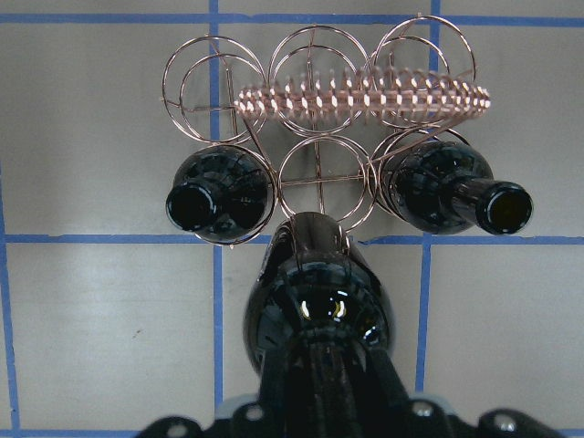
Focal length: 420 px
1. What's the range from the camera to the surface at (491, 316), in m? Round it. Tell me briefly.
The surface at (491, 316) sits 0.49 meters from the camera.
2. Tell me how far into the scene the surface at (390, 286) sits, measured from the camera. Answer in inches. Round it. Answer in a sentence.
The camera is separated from the surface at (390, 286) by 19 inches.
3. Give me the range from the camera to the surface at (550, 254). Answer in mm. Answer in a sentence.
The surface at (550, 254) appears at a camera distance of 482 millimeters.
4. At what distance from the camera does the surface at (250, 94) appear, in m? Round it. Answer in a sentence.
In camera coordinates, the surface at (250, 94) has a depth of 0.15 meters.
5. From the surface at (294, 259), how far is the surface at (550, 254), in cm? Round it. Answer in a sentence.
The surface at (294, 259) and the surface at (550, 254) are 41 centimeters apart.
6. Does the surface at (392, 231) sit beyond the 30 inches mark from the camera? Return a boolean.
False
